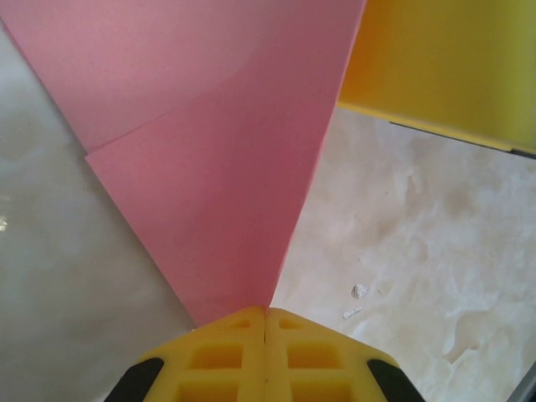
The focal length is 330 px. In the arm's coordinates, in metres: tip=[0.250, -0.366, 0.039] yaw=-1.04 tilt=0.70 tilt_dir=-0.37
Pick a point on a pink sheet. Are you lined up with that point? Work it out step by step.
Pink sheet: pixel (209, 180)
Going straight down, the gripper lands at: (226, 299)
Error right in the picture ≈ -0.012 m
Error up in the picture ≈ 0.041 m
Picture right, in the arm's axes = (cos(yaw), sin(yaw)) = (cos(-1.04), sin(-1.04)) = (0.506, -0.862)
Picture up, in the arm's axes = (-sin(yaw), cos(yaw)) = (0.862, 0.506)
Move = error right · picture right + error up · picture up = -0.012 · (0.506, -0.862) + 0.041 · (0.862, 0.506) = (0.029, 0.031) m
Target = tip + move = (0.250, -0.366) + (0.029, 0.031) = (0.279, -0.335) m
Distance to move = √(0.029² + 0.031²) = 0.042 m
Lined up (within 0.02 m)? 0.042 ≥ 0.02, so no
